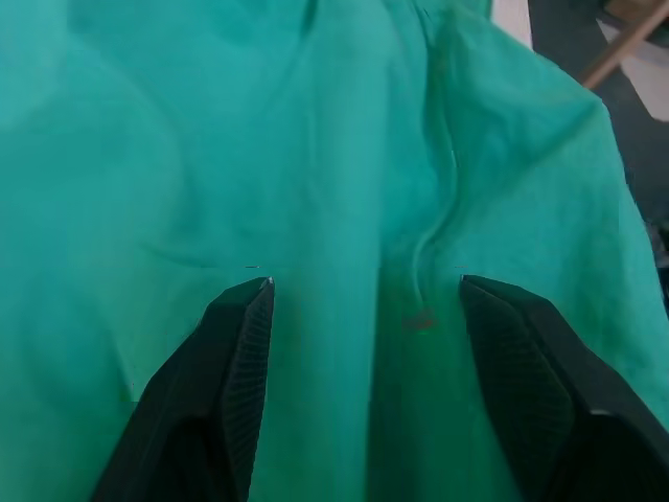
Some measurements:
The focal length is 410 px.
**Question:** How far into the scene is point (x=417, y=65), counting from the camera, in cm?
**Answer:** ~15.7 centimeters

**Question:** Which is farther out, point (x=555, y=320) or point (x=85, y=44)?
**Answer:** point (x=85, y=44)

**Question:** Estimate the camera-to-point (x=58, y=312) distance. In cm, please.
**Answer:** ~9.7 centimeters

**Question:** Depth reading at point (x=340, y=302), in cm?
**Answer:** ~9.9 centimeters

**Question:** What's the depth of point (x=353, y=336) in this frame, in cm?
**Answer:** ~9.6 centimeters

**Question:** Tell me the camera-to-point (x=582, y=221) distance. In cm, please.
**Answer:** ~11.1 centimeters

